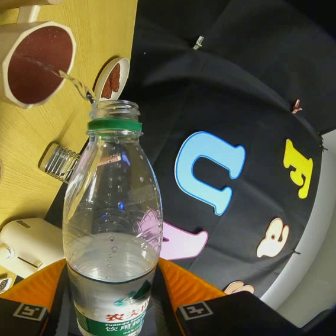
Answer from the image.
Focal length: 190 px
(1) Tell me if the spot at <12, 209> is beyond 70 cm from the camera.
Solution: No.
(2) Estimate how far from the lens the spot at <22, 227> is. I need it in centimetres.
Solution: Maybe 26.9 cm.
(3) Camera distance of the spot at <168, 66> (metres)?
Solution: Around 0.816 m.
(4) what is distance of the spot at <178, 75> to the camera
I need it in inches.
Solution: 32.7 in.
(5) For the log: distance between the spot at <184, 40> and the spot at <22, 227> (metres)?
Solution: They're about 1.092 m apart.
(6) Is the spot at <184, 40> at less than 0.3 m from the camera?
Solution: No.
